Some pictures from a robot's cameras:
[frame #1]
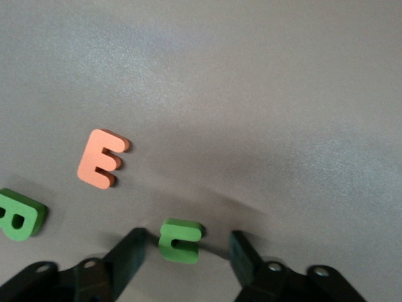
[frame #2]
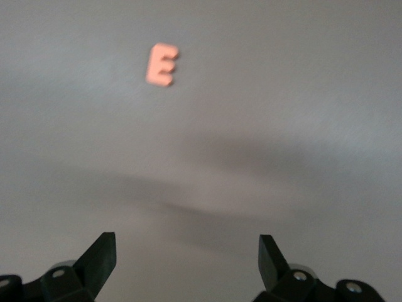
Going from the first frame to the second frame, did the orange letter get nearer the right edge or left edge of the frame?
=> right edge
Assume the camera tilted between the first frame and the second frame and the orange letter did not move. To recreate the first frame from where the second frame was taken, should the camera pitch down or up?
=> up
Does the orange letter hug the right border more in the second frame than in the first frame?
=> yes
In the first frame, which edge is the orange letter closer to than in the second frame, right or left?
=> left
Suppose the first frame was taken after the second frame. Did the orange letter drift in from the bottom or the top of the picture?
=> the top
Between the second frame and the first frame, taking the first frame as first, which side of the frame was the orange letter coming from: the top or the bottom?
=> the bottom
